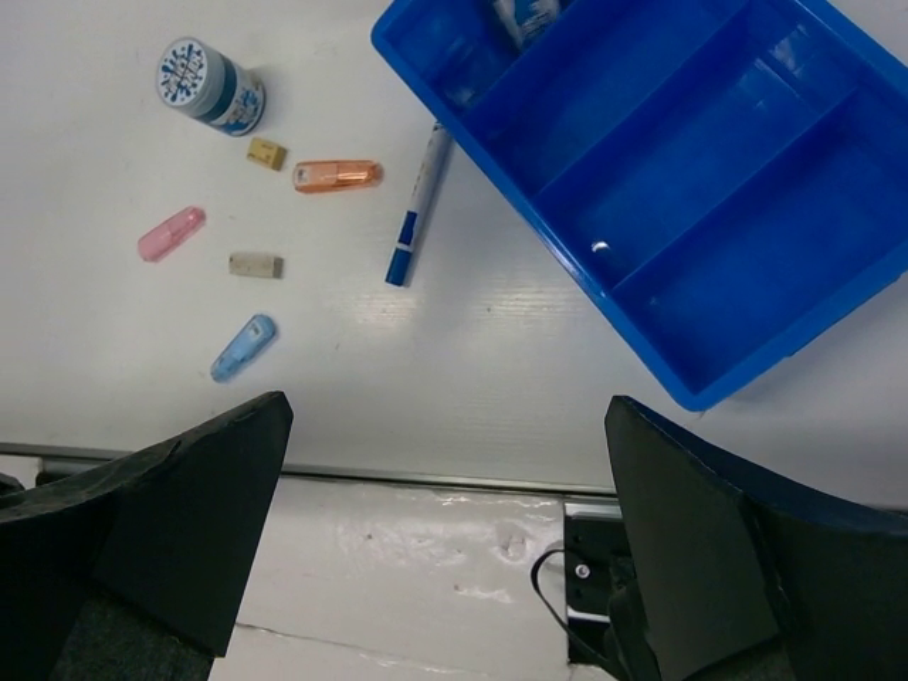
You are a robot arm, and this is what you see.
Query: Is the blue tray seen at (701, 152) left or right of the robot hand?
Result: Right.
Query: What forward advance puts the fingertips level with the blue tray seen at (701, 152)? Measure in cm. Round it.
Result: 27cm.
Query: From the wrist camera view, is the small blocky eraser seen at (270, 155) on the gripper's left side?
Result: Yes.
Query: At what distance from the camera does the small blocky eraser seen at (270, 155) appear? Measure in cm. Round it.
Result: 52cm.
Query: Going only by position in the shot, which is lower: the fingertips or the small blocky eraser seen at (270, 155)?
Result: The fingertips.
